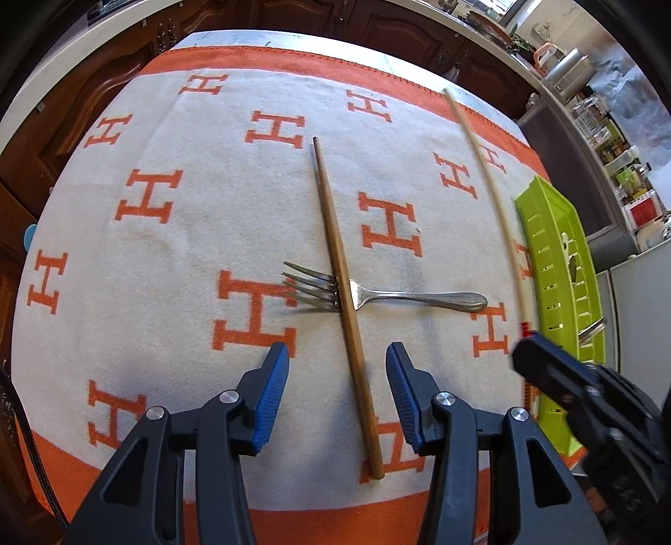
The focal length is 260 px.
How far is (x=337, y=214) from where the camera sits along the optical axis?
169 mm

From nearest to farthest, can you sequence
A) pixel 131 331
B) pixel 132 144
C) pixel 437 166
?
pixel 131 331 < pixel 132 144 < pixel 437 166

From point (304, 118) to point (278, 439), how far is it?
241 millimetres

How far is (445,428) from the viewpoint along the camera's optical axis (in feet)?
0.216

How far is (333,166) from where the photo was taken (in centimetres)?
18.2

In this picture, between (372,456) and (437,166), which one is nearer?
(372,456)

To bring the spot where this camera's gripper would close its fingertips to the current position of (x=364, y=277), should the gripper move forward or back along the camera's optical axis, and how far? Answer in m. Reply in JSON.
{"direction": "forward", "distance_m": 0.031}

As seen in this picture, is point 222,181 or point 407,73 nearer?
point 222,181

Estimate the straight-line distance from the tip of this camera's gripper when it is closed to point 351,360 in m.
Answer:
0.019

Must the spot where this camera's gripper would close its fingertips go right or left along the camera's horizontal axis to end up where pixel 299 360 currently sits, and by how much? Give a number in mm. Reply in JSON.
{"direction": "left", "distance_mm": 19}

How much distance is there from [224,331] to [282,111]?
0.188 meters

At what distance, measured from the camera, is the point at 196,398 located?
0.115 meters

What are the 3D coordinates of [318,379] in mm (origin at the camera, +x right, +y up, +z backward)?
(-9, -52, -136)

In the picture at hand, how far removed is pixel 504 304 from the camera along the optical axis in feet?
0.627

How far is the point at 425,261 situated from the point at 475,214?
0.090 metres

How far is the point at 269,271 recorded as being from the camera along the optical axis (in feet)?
0.481

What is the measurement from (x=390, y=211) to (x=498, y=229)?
0.128 m

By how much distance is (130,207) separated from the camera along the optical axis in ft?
0.431

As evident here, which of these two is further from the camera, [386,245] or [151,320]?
[386,245]

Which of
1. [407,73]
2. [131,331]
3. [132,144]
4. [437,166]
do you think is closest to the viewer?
[131,331]

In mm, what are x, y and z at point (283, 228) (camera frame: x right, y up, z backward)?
(-32, 35, -156)

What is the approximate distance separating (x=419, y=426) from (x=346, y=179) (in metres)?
0.167

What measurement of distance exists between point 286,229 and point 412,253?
89 millimetres

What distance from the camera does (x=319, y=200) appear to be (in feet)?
0.556

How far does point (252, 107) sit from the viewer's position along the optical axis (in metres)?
0.182

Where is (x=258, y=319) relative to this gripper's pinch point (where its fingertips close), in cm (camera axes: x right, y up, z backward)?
(-4.1, 1.6, -0.7)

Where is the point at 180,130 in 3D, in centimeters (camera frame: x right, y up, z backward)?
(-12.8, 12.8, -15.8)
